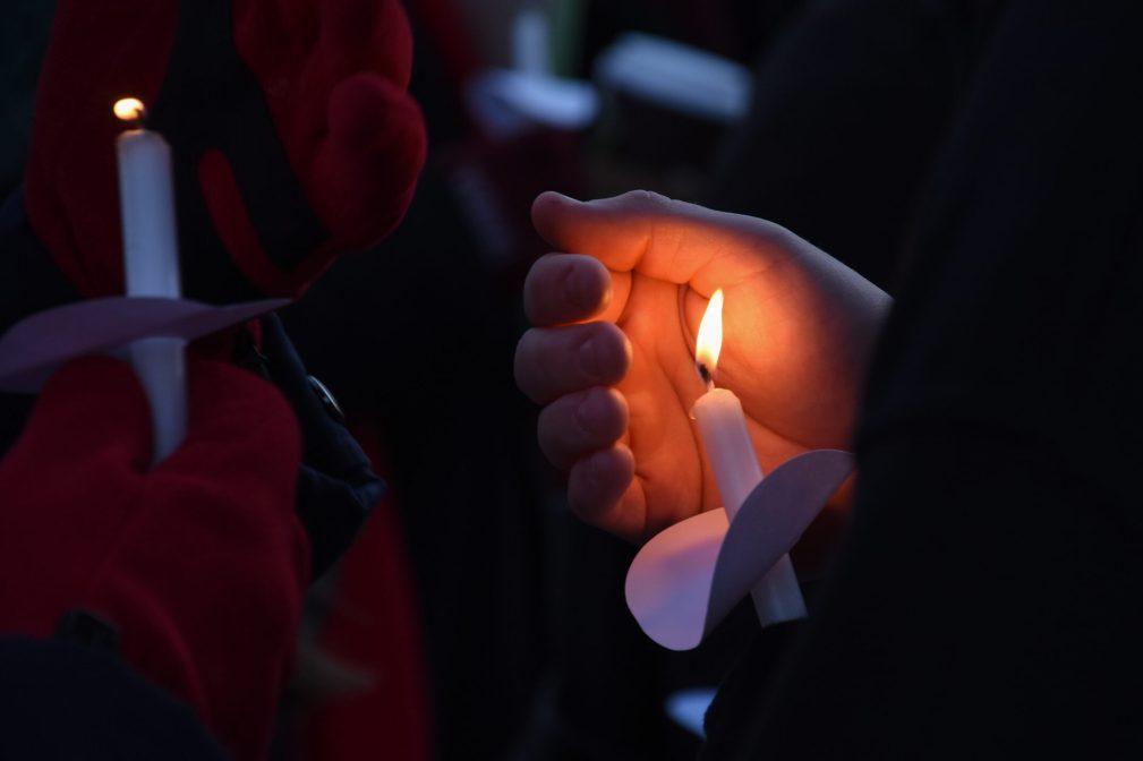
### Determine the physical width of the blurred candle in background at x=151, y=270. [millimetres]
13

